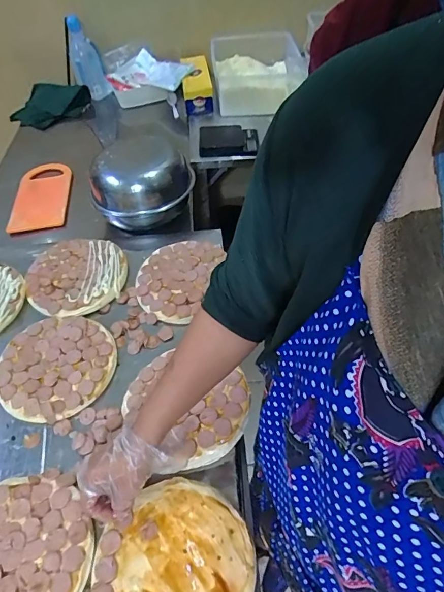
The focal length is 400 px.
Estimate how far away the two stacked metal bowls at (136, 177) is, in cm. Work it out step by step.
Opposite edges: (90, 181), (195, 181)
Physical size ~ 26.4 cm
Size in the image = 195 - 90 = 105 px
Depth = focal length * physical size / size in the image = 400 * 26.4 / 105 = 100.6 cm
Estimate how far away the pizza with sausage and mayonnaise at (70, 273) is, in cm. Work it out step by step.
Opposite edges: (25, 276), (127, 276)
Physical size ~ 21.0 cm
Size in the image = 127 - 25 = 102 px
Depth = focal length * physical size / size in the image = 400 * 21.0 / 102 = 82.4 cm
